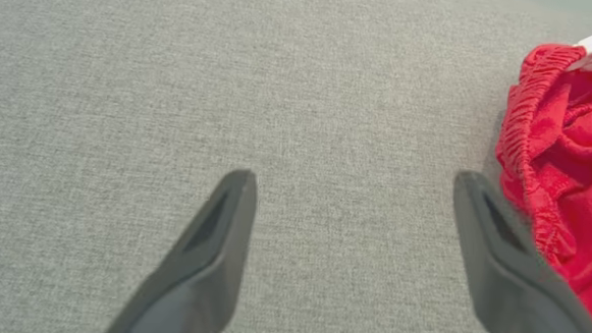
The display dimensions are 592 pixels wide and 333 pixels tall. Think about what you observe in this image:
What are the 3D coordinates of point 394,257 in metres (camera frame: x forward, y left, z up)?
(0.198, -0.040, -0.037)

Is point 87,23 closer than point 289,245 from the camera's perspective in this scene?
No

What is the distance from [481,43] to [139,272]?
268 mm

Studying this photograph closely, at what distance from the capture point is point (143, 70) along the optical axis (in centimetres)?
25.6

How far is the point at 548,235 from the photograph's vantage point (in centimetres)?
19.1

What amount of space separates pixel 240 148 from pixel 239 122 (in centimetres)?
1.7

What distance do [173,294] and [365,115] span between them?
19.0 cm

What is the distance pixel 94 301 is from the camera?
173 millimetres

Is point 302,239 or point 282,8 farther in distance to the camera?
point 282,8

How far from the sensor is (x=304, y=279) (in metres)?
0.188

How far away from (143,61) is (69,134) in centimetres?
6.1

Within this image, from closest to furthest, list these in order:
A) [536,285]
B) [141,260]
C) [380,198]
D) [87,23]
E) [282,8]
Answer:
[536,285] < [141,260] < [380,198] < [87,23] < [282,8]

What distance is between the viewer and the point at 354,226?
20.6cm

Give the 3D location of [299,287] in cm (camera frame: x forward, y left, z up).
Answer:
(18.5, -0.2, -4.5)

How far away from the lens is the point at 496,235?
88 mm

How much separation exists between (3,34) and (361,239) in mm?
208

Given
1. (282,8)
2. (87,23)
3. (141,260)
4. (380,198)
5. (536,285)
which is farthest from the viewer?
(282,8)

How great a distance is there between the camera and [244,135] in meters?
0.233

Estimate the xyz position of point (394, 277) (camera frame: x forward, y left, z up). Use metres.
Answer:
(0.193, -0.039, -0.044)

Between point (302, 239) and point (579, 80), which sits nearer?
point (302, 239)

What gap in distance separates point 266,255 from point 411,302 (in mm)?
58

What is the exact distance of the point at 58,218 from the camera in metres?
0.191

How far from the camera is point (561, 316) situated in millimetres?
72
